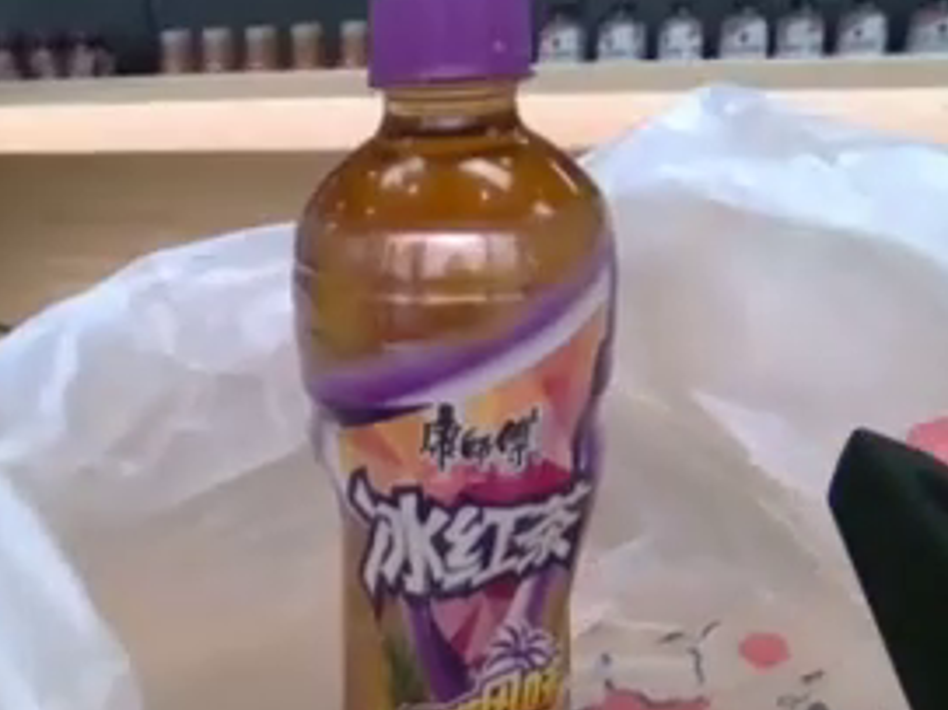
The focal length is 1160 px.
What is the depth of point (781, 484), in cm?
32.5
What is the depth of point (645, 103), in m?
0.391
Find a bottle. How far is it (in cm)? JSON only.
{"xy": [453, 236], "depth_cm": 20.5}
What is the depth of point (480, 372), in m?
0.205
